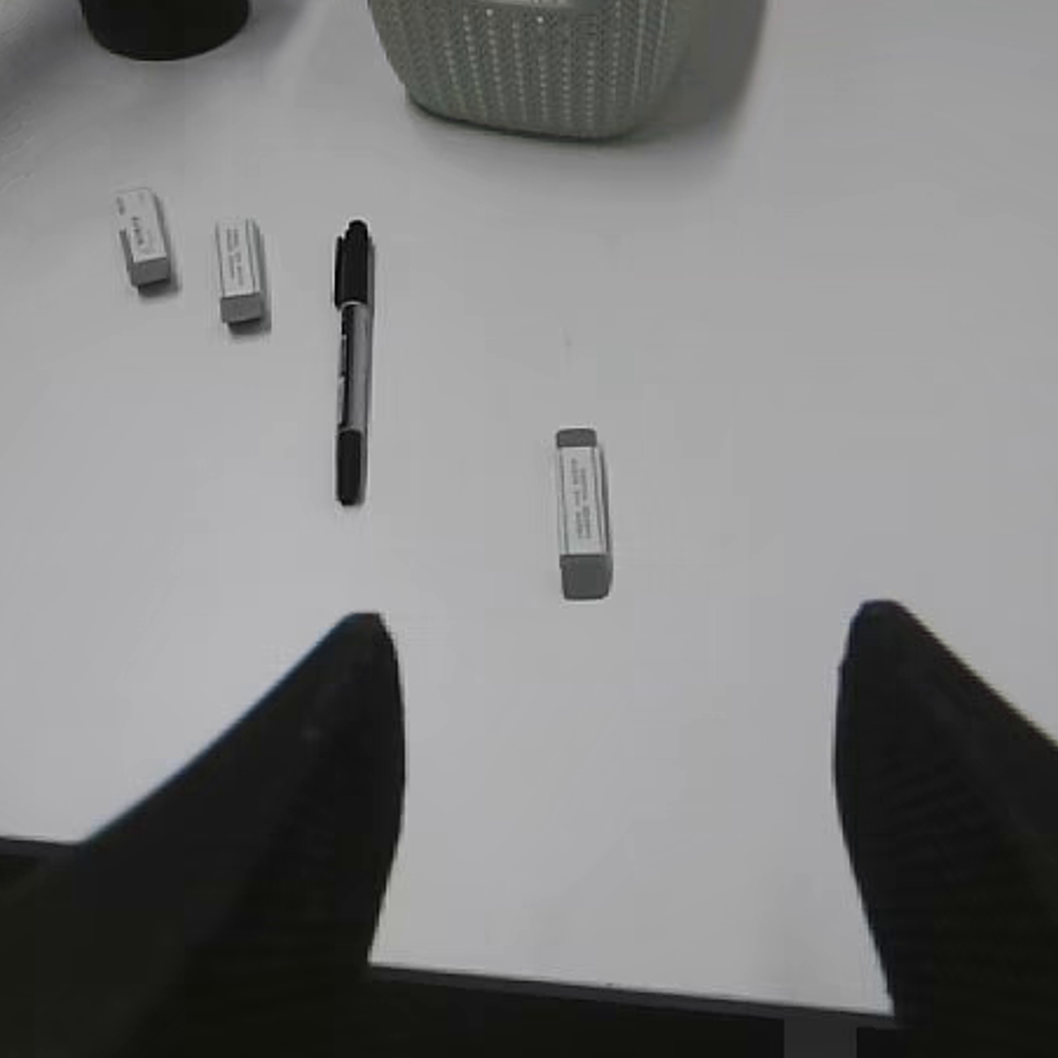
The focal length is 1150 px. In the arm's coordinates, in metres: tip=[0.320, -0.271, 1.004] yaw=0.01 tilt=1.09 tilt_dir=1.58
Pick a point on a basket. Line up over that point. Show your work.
Basket: at (584, 64)
Spot straight below the gripper: below the picture
Gap right in the picture ~ -0.009 m
Gap up in the picture ~ 0.372 m
Picture right, in the arm's axes = (cos(yaw), sin(yaw)) = (cos(0.01), sin(0.01)) = (1.000, 0.010)
Picture up, in the arm's axes = (-sin(yaw), cos(yaw)) = (-0.010, 1.000)
Move = gap right * picture right + gap up * picture up = -0.009 * (1.000, 0.010) + 0.372 * (-0.010, 1.000) = (-0.013, 0.372) m
New position = tip + move = (0.320, -0.271) + (-0.013, 0.372) = (0.307, 0.101) m
Distance to move = sqrt((-0.013)**2 + 0.372**2) = 0.372 m
Lined up to begin with (within 0.02 m)? 0.372 >= 0.02, so no
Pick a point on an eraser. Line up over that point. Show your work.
Eraser: at (143, 232)
Spot straight below the gripper: below the picture
Gap right in the picture ~ -0.188 m
Gap up in the picture ~ 0.310 m
Picture right, in the arm's axes = (cos(yaw), sin(yaw)) = (cos(0.01), sin(0.01)) = (1.000, 0.010)
Picture up, in the arm's axes = (-sin(yaw), cos(yaw)) = (-0.010, 1.000)
Move = gap right * picture right + gap up * picture up = -0.188 * (1.000, 0.010) + 0.310 * (-0.010, 1.000) = (-0.191, 0.308) m
New position = tip + move = (0.320, -0.271) + (-0.191, 0.308) = (0.129, 0.037) m
Distance to move = sqrt((-0.191)**2 + 0.308**2) = 0.362 m
Lined up to begin with (within 0.02 m)? 0.362 >= 0.02, so no
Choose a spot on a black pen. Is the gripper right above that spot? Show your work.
Black pen: at (356, 251)
Spot straight below the gripper: below the picture
Gap right in the picture ~ -0.102 m
Gap up in the picture ~ 0.301 m
Picture right, in the arm's axes = (cos(yaw), sin(yaw)) = (cos(0.01), sin(0.01)) = (1.000, 0.010)
Picture up, in the arm's axes = (-sin(yaw), cos(yaw)) = (-0.010, 1.000)
Move = gap right * picture right + gap up * picture up = -0.102 * (1.000, 0.010) + 0.301 * (-0.010, 1.000) = (-0.105, 0.300) m
New position = tip + move = (0.320, -0.271) + (-0.105, 0.300) = (0.215, 0.029) m
Distance to move = sqrt((-0.105)**2 + 0.300**2) = 0.318 m
Lined up (within 0.02 m)? 0.318 >= 0.02, so no
